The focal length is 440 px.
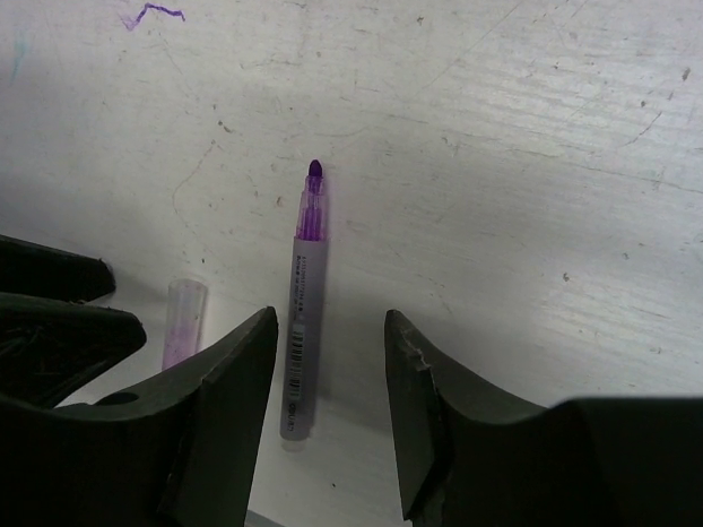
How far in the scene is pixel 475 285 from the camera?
139mm

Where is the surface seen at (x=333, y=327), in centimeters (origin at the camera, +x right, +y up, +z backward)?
(-0.6, -2.3, -15.8)

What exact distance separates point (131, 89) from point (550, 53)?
0.147m

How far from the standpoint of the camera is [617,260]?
0.124 metres

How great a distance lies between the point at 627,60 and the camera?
0.378 feet

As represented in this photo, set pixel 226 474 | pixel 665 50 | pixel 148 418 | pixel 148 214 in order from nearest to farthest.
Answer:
1. pixel 148 418
2. pixel 226 474
3. pixel 665 50
4. pixel 148 214

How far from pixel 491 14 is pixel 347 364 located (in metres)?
0.119

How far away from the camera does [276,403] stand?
0.567 feet

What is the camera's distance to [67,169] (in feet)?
0.615

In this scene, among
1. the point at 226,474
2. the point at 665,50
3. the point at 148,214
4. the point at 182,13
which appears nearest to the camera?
the point at 226,474

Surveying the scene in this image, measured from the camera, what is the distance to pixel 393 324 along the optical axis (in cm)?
13.2

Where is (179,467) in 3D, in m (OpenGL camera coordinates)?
(-0.026, -0.031, -0.065)

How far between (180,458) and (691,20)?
14.8 centimetres

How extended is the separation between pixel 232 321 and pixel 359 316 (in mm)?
53

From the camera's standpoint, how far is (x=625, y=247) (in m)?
0.123

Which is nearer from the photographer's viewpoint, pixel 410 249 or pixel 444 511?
pixel 444 511

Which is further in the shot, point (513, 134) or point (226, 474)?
point (513, 134)

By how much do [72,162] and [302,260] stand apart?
115 millimetres

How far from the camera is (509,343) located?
13.8cm

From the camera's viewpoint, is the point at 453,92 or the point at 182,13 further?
the point at 182,13

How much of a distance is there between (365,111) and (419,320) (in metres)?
0.070

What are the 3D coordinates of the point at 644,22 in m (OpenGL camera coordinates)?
(0.074, 0.061, -0.113)

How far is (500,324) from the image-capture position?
0.454 feet
